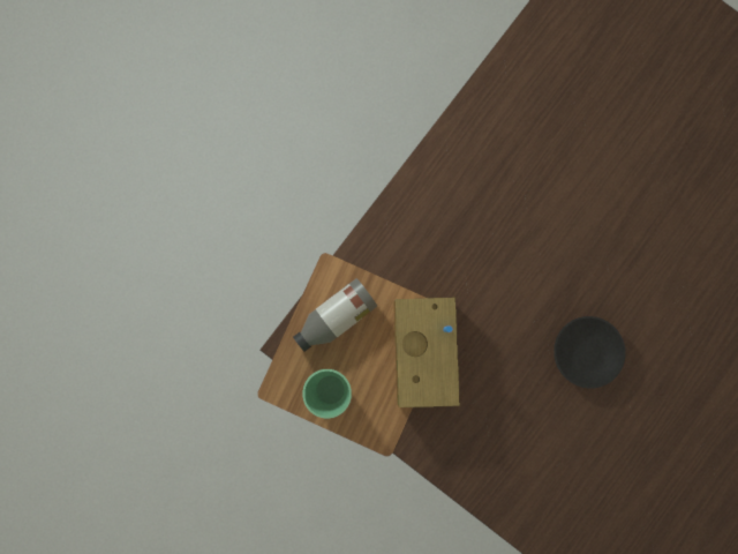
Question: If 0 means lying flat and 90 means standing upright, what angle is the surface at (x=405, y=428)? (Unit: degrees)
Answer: 3 deg.

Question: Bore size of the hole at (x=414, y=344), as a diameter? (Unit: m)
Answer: 0.038m.

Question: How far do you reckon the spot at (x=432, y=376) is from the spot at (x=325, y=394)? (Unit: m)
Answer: 0.179m.

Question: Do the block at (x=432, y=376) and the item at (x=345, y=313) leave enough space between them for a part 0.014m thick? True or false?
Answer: True.

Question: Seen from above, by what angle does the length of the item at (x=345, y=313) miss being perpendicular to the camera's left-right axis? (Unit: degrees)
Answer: 54 deg.

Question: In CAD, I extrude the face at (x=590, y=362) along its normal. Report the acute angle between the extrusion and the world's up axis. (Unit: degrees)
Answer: 1 deg.

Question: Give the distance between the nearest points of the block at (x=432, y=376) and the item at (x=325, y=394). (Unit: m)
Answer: 0.071m.

